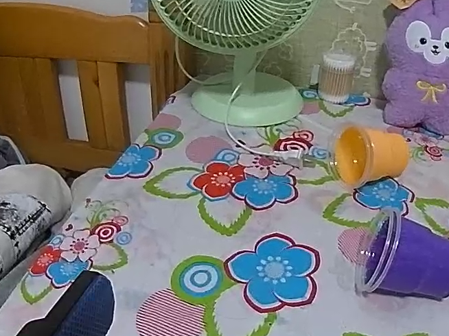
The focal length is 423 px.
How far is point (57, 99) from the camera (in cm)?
80.2
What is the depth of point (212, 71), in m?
0.750
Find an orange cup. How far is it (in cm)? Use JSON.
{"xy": [371, 153], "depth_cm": 45.6}
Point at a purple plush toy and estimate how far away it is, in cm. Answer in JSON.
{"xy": [429, 64], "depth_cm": 59.4}
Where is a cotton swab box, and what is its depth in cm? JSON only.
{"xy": [338, 78], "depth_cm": 67.8}
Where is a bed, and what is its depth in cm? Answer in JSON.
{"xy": [34, 32], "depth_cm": 70.6}
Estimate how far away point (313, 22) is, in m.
0.685
